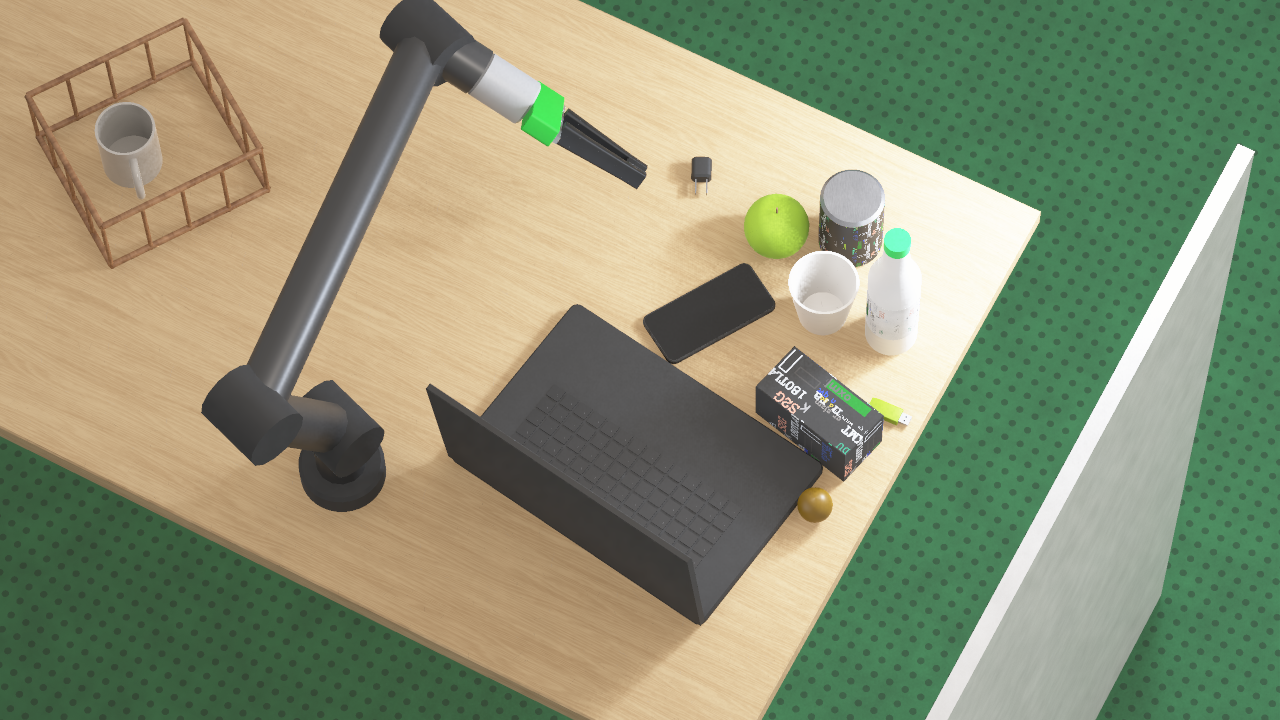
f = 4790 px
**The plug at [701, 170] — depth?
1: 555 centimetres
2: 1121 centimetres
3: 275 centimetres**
1

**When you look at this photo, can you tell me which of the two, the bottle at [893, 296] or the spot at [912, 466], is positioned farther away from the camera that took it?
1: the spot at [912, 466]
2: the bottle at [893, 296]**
1

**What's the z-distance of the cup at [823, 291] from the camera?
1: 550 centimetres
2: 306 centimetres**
1

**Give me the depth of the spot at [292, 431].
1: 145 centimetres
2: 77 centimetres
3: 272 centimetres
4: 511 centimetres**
4

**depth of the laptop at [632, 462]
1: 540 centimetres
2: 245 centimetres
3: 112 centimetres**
1

